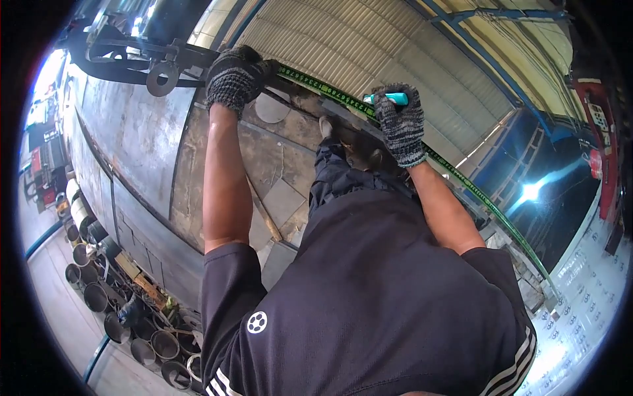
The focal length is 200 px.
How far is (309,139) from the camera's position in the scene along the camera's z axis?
1.362m

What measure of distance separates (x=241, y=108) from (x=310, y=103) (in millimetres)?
1100

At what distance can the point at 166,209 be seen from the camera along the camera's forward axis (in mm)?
1716

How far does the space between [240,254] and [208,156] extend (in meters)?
0.162

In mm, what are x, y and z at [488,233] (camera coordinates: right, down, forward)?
(1507, 382, 1441)

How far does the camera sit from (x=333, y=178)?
637 millimetres

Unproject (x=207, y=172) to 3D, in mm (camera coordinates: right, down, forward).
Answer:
(-196, -33, 283)

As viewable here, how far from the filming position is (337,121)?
4.241ft

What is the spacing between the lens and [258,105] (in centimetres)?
126.8

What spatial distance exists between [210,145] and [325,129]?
1.063 metres

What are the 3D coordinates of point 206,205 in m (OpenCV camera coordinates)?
(-0.197, 0.020, 0.283)

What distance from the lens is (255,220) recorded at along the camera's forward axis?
63.37 inches

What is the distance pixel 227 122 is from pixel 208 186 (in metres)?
0.105

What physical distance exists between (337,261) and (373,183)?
433 mm

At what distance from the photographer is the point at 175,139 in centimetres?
141.6

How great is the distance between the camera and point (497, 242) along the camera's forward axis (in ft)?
4.933

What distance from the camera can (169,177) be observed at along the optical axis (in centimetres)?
156.6
